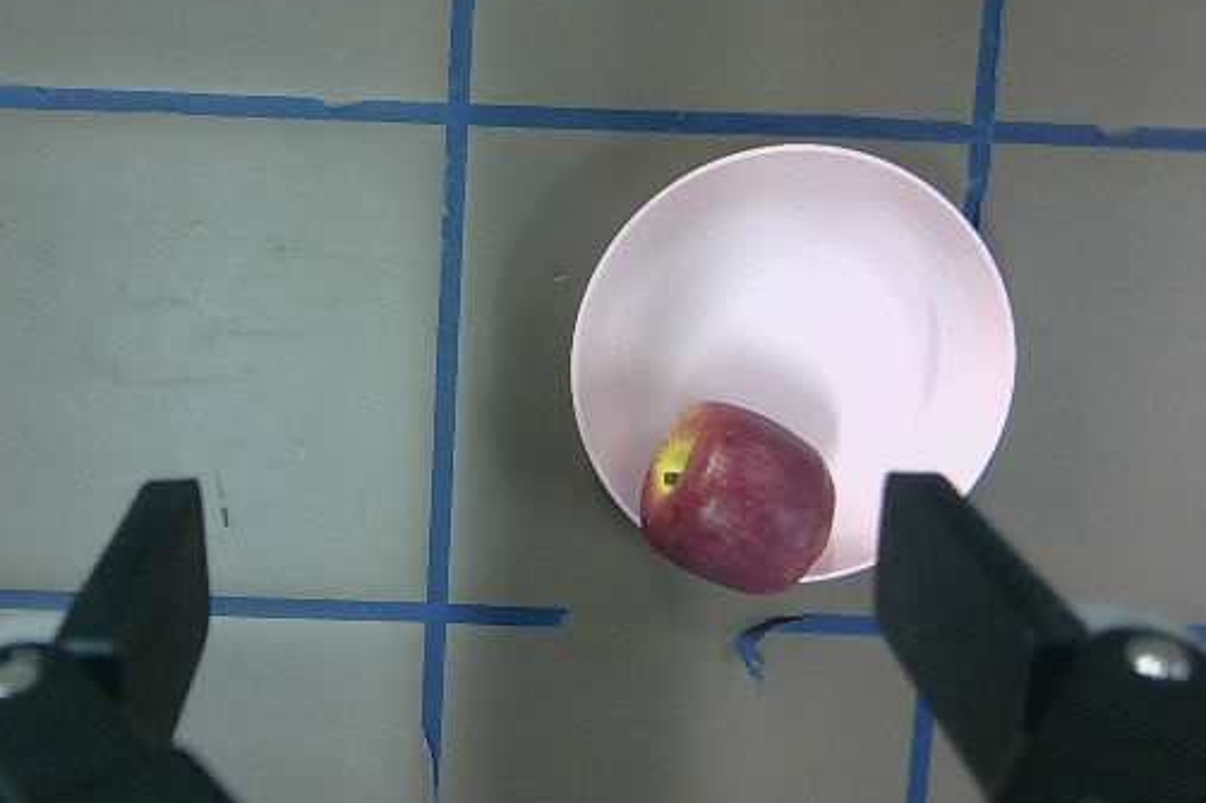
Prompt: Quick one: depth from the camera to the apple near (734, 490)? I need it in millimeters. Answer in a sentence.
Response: The distance between the lens and the apple near (734, 490) is 453 mm.

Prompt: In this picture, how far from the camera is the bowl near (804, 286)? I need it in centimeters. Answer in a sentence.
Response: Looking through the camera, the bowl near (804, 286) is about 51.3 cm away.

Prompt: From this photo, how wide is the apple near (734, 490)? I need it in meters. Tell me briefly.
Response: Measured across, the apple near (734, 490) comes to 0.076 m.

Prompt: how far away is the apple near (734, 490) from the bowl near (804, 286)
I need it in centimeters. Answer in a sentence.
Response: The distance from the bowl near (804, 286) to the apple near (734, 490) is 11.0 cm.

